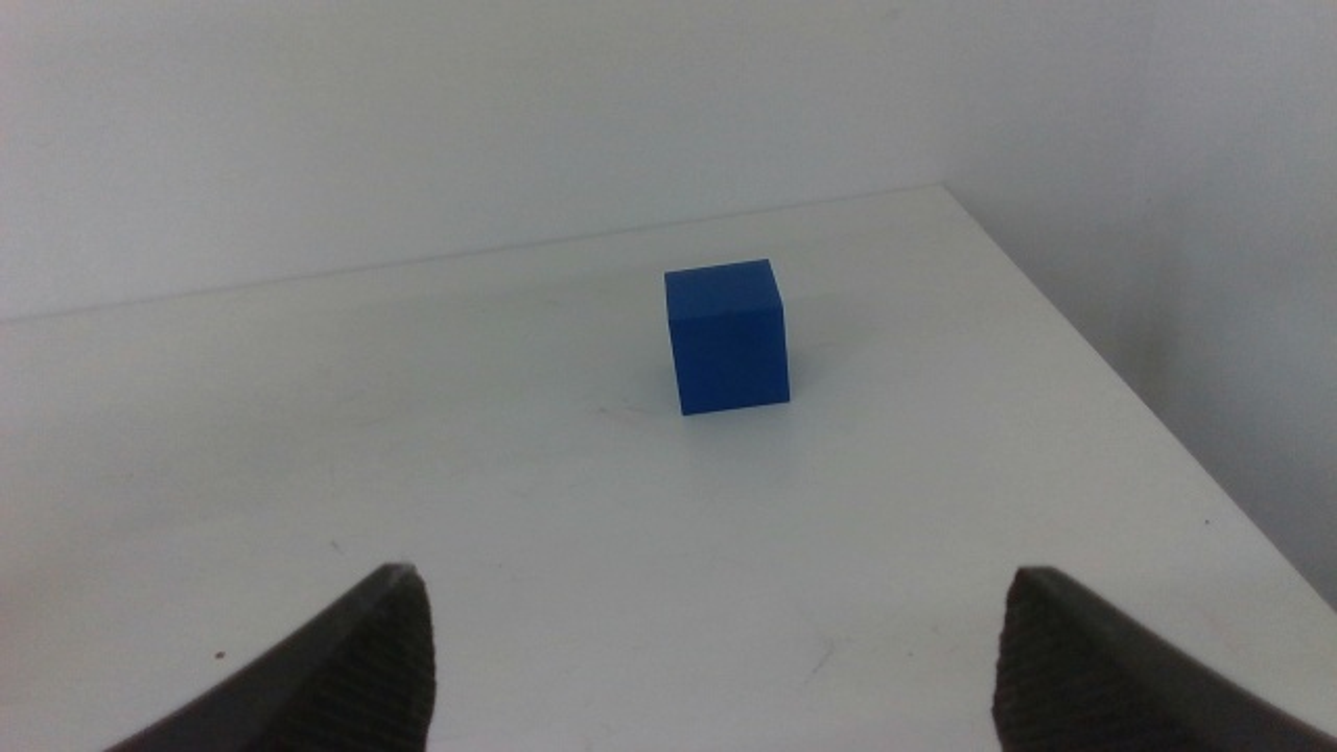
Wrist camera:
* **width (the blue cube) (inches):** 1.9
